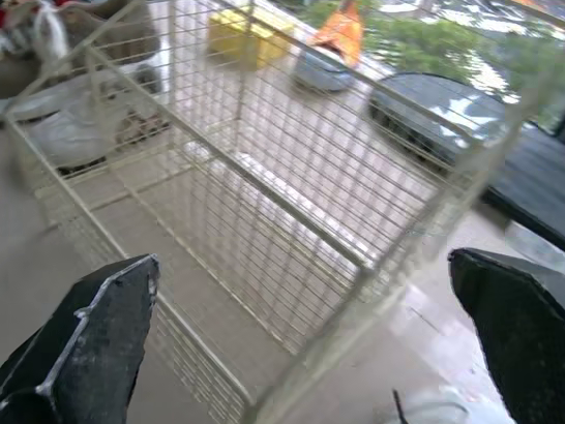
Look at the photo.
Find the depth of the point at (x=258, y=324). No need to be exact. Its depth is about 30 centimeters.
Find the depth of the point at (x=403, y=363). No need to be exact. Its depth is about 30 centimeters.
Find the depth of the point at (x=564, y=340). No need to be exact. Its depth is about 7 centimeters.
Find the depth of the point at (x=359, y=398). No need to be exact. Its depth is about 27 centimeters.
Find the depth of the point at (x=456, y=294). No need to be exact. Its depth is about 10 centimeters.
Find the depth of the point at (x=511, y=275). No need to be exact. Its depth is about 8 centimeters.
